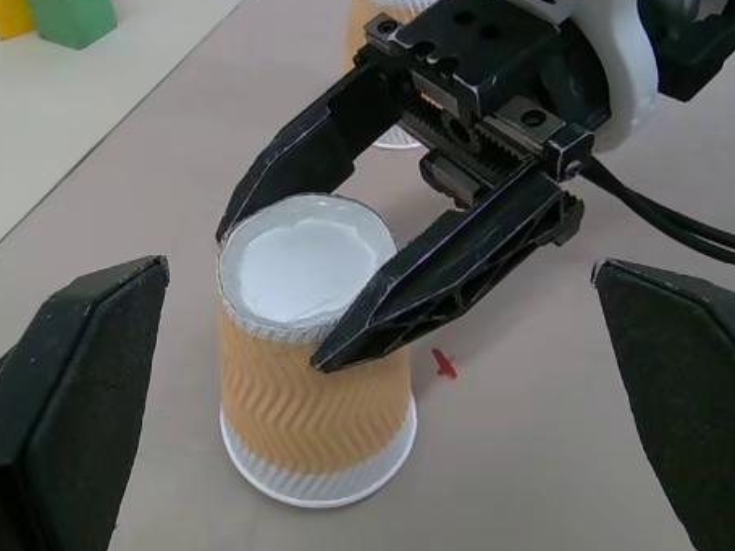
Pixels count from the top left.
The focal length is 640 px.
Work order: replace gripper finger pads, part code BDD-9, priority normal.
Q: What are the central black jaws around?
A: The jaws are around an upside-down tan and white paper cup.
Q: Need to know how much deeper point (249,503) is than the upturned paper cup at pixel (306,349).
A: 5.0 centimeters
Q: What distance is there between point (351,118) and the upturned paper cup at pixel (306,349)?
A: 7.8 centimeters
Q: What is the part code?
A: BDD-9
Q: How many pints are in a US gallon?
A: There are 8 US pints in a US gallon.
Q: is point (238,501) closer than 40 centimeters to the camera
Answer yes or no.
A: yes
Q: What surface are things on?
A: A plain greyish tabletop
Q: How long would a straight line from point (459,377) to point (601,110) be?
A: 11.8 centimeters
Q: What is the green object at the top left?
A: A green block
